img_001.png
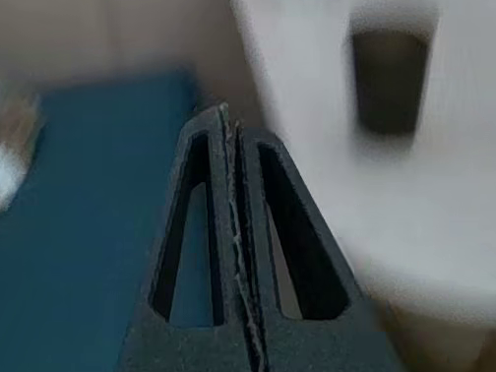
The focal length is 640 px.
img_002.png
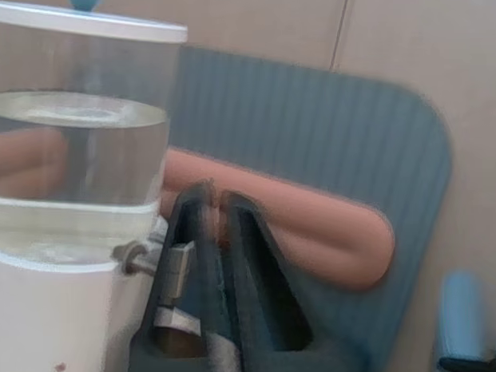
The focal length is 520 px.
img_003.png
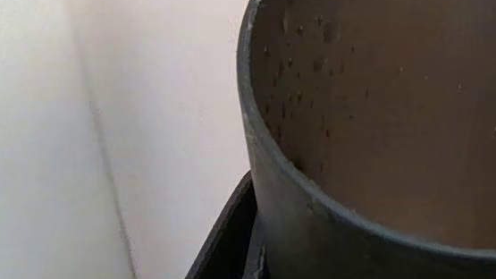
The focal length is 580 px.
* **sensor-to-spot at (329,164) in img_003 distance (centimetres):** 13
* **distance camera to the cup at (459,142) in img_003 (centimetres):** 13
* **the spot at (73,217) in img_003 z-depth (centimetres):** 14
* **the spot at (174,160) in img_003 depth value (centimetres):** 16
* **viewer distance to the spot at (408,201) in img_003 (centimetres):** 14
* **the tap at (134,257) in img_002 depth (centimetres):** 48
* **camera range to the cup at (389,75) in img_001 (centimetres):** 58
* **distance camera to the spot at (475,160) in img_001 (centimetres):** 60
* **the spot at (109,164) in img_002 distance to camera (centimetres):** 45
